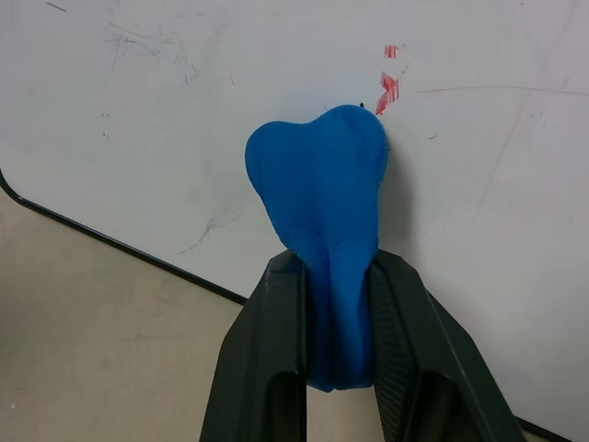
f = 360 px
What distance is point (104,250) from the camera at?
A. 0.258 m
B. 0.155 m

B

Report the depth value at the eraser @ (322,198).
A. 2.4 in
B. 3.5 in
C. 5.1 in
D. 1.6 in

B

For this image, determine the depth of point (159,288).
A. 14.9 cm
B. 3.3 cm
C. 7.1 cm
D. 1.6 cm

A

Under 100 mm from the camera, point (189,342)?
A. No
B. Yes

A

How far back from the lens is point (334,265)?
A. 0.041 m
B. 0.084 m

B

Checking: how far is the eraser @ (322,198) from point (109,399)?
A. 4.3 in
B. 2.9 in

A

